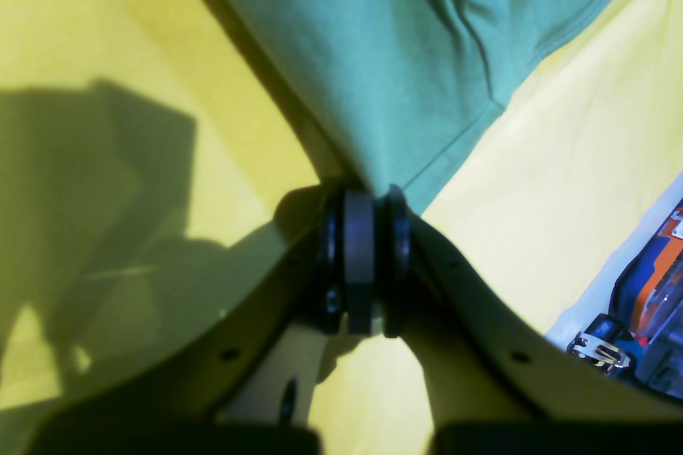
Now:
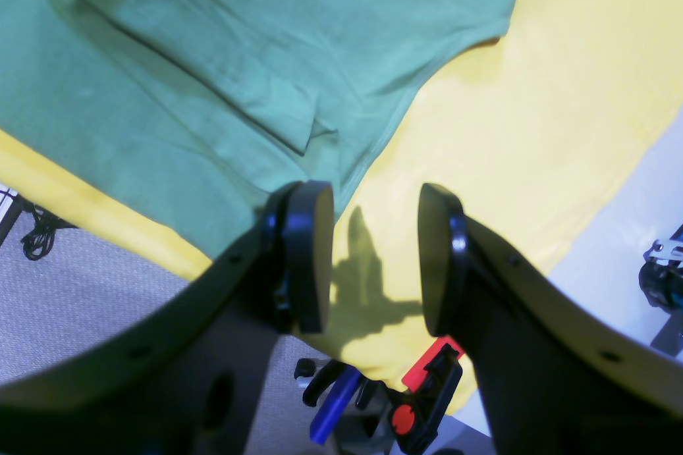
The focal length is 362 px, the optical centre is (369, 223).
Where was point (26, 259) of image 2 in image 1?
out of view
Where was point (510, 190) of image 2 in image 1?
[511, 296]
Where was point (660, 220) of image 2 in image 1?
[587, 315]
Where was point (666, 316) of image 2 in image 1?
hidden
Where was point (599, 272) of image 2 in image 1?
hidden
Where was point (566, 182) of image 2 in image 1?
[553, 285]
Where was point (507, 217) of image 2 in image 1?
hidden
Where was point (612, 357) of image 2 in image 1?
on the gripper
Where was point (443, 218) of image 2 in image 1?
on the gripper
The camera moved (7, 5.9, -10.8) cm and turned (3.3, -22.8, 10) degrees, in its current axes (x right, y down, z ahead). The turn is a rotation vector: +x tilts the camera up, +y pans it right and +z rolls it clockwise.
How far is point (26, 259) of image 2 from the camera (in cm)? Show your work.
In image 1: out of view, so can't triangulate
Depth ≈ 71.0 cm
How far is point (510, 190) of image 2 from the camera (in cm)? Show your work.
In image 1: (511, 296)
Lens distortion: small
Without the rotation = (511, 296) rotated by (-3.3, 22.8, -10) degrees = (743, 295)
Shift in x = 743 − 510 = 233 px
Pixels from centre = 743 − 369 = 374 px
Depth = (focal length × move right − pixels from centre × move ahead) / shift = (362 × 7 − 374 × (-10.8)) / 233 = (2534 − (-4039.2)) / 233 = 6573.2 / 233 = 28.2 cm
